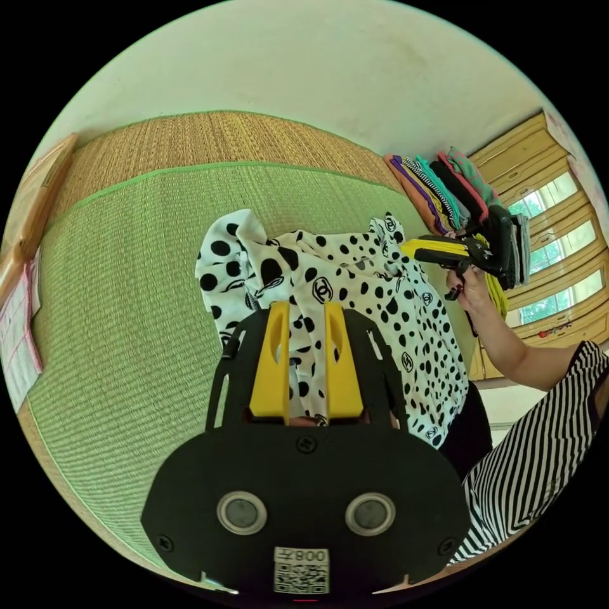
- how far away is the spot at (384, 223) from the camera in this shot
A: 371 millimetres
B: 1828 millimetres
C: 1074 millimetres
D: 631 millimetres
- A
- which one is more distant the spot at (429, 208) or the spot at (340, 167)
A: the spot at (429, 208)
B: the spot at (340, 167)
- A
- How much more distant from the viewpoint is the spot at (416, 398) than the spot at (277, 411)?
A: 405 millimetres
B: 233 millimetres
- B
